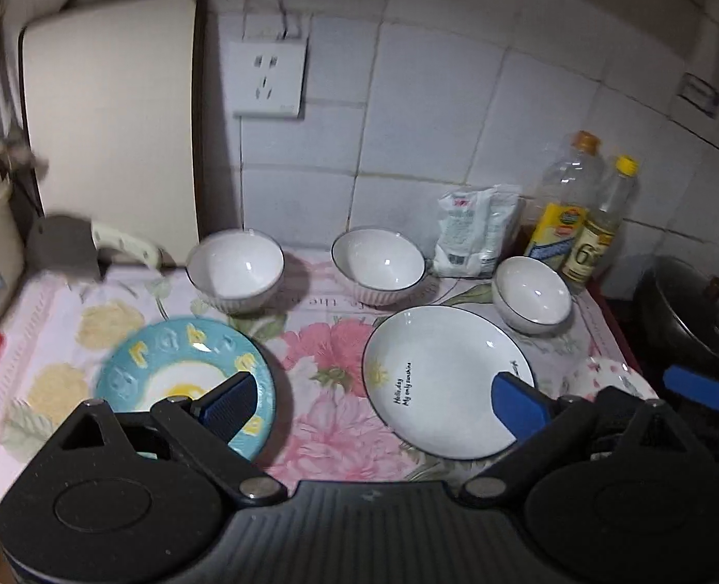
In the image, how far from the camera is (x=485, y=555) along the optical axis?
43 mm

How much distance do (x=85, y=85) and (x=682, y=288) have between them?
0.919 metres

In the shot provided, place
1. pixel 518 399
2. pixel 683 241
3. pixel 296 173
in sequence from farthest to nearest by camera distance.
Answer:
pixel 683 241, pixel 296 173, pixel 518 399

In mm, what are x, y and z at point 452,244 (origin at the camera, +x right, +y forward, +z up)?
(127, 519, 65)

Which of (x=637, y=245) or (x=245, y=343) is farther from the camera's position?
(x=637, y=245)

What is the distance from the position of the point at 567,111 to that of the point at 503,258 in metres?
0.247

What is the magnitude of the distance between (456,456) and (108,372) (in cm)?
37.5

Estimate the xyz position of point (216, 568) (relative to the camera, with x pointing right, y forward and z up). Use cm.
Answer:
(-2.0, 4.0, -3.8)

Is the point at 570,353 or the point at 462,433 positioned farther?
the point at 570,353

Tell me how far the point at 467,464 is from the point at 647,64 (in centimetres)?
57.9

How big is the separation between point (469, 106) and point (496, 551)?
481 millimetres

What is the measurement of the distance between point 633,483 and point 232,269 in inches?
19.32

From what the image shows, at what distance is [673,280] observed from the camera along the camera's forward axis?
0.493 m

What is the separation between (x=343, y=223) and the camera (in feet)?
1.797

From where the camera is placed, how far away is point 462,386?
0.434m

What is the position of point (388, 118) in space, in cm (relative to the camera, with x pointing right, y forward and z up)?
(3.4, 43.7, 21.2)

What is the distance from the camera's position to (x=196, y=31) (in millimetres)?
320

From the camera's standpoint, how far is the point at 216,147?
44.7cm

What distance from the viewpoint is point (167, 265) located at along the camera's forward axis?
49.7 cm

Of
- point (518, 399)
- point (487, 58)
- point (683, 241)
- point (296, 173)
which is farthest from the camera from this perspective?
point (683, 241)

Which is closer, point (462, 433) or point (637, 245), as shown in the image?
point (462, 433)

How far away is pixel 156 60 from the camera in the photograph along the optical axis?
1.079 feet

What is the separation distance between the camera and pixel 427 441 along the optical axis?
363 millimetres
